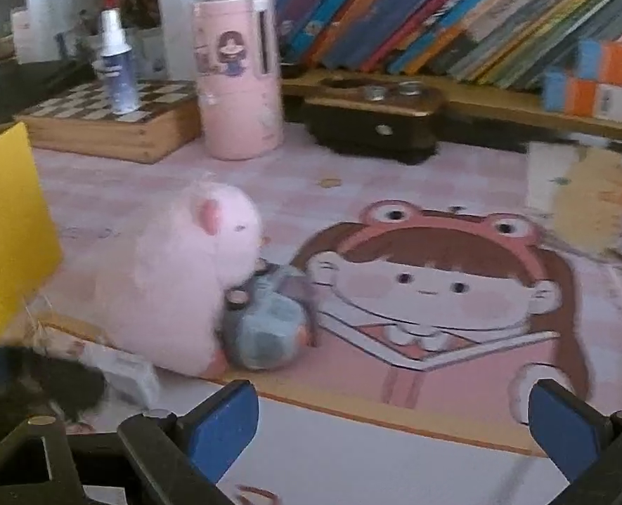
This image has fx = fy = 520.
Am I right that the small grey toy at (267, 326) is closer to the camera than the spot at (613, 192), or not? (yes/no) Yes.
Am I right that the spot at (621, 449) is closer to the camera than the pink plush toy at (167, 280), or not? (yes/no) Yes.
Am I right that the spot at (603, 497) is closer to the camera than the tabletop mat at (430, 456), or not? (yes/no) Yes.
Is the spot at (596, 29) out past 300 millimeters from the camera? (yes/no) Yes.
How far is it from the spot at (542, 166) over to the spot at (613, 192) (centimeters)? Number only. 8.1
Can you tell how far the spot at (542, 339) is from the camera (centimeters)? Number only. 28.3
